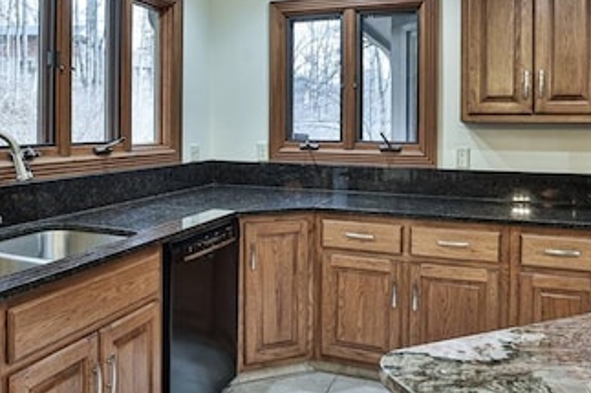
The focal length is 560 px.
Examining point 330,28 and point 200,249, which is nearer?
point 200,249

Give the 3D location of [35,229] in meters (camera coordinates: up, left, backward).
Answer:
(-0.13, 1.05, -2.22)

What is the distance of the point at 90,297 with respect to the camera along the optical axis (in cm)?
186

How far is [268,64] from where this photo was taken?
363 cm

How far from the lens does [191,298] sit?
8.11ft

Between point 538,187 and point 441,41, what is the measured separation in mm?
992

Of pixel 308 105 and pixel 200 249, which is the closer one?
pixel 200 249

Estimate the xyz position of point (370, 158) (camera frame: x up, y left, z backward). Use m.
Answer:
(0.25, -0.45, -3.46)

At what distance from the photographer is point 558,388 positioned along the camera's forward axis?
109 cm

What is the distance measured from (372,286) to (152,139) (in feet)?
5.07

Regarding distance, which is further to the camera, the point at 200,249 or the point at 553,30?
the point at 553,30

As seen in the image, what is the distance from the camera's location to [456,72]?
3271mm

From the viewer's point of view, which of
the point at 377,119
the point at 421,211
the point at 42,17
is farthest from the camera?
the point at 377,119

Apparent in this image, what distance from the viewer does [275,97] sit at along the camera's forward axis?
3.63m

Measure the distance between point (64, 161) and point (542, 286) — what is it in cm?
231

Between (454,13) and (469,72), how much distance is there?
40 centimetres

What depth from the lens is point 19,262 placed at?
6.64 feet

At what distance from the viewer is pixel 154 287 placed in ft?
7.29

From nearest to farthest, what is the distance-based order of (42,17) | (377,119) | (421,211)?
(42,17) < (421,211) < (377,119)

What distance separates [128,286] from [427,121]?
2.05 meters

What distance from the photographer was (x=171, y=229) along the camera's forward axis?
2.34 m

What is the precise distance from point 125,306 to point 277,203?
48.1 inches

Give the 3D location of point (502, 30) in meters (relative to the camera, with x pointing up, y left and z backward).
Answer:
(0.92, -1.12, -3.03)
